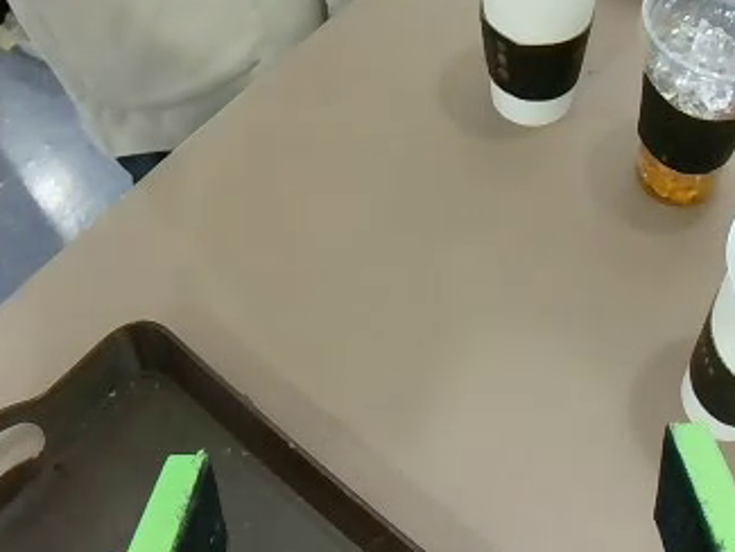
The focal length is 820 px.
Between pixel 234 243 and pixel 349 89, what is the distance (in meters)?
0.154

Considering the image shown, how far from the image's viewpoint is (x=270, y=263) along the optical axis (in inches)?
21.47

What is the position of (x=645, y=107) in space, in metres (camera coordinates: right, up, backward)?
(0.172, 0.101, -0.478)

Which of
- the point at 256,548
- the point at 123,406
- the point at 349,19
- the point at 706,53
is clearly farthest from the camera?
the point at 349,19

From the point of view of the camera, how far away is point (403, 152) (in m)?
0.580

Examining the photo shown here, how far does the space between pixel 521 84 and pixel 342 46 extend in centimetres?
16.7

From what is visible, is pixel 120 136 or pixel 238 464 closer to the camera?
pixel 238 464

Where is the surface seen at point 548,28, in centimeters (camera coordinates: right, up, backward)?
(11.4, 15.2, -48.6)

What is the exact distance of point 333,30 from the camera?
2.125 ft

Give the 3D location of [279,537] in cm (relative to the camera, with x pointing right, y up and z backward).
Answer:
(-4.9, -15.0, -45.3)

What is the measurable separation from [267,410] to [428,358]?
0.338 ft

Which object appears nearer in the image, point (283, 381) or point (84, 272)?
point (283, 381)

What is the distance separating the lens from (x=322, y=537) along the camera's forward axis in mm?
451

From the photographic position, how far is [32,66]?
1.927 m

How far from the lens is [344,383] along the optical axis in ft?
1.636

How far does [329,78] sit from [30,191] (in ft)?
4.342

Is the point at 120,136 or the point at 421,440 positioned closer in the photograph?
the point at 421,440

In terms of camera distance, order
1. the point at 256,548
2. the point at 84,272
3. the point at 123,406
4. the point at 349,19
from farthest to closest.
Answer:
the point at 349,19 > the point at 84,272 > the point at 123,406 > the point at 256,548

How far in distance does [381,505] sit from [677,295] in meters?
0.228

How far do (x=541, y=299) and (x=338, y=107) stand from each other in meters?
0.215

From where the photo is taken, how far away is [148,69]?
62.2cm

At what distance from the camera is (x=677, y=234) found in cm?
52.5

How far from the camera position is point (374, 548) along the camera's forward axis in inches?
17.31
